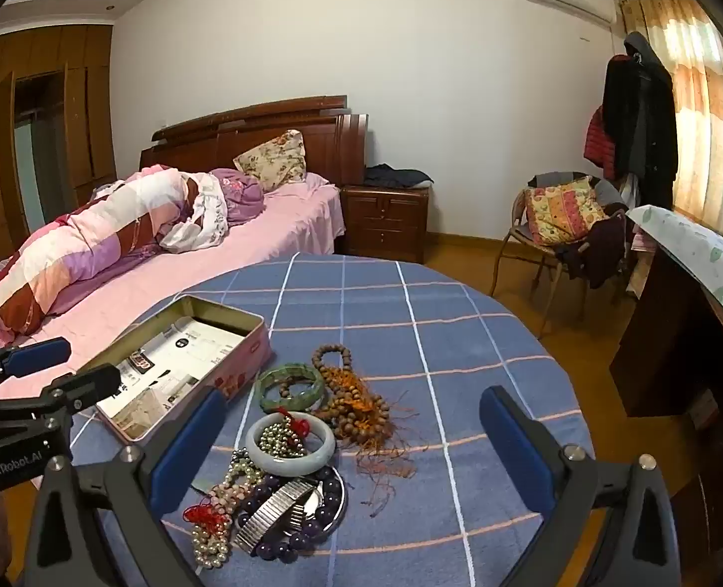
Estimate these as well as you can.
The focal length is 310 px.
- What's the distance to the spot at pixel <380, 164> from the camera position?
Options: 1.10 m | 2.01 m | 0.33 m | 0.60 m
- 2.01 m
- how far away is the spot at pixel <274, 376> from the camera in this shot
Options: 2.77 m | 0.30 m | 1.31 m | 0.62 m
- 0.30 m
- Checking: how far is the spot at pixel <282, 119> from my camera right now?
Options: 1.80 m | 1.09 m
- 1.80 m
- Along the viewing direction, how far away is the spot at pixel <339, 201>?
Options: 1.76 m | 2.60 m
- 1.76 m
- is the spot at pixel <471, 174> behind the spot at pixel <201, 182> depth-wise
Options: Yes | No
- Yes
